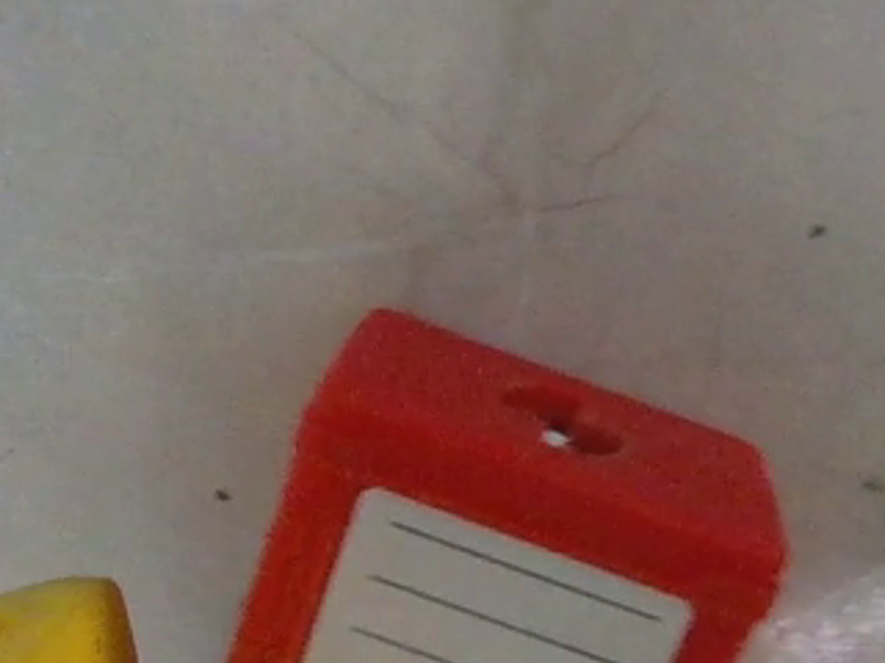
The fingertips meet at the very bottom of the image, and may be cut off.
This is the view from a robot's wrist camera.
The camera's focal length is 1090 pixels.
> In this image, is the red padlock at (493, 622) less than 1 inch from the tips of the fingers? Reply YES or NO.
YES
